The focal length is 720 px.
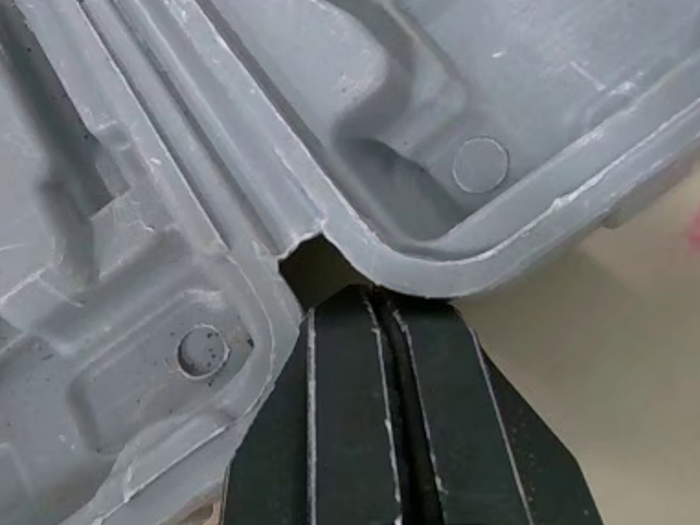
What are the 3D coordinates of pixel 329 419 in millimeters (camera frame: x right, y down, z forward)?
(-2, 14, 67)

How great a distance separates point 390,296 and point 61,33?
0.074m

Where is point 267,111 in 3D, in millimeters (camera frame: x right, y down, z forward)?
(-11, -21, 97)

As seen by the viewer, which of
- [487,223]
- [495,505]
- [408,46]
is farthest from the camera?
[408,46]

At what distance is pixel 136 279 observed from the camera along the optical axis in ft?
0.347

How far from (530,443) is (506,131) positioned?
0.154ft

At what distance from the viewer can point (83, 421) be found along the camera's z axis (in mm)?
106

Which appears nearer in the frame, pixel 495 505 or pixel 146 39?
pixel 495 505

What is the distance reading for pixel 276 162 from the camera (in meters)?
0.096

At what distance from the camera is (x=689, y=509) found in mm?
87

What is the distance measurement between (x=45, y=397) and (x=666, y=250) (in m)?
0.090

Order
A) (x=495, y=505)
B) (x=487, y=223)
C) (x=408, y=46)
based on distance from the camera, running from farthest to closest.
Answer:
(x=408, y=46) > (x=487, y=223) > (x=495, y=505)

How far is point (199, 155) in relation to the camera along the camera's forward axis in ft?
0.327

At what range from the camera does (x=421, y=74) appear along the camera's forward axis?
103mm

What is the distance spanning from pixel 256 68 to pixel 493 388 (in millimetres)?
56

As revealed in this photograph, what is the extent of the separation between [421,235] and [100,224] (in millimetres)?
50

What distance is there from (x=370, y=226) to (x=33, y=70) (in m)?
0.071

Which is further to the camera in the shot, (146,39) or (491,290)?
(146,39)

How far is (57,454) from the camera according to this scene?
0.106 metres

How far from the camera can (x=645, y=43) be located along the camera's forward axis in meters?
0.097

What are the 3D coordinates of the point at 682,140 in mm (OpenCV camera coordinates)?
(36, -13, 82)

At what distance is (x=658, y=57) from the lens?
95mm

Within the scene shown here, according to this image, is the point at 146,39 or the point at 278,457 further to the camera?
the point at 146,39
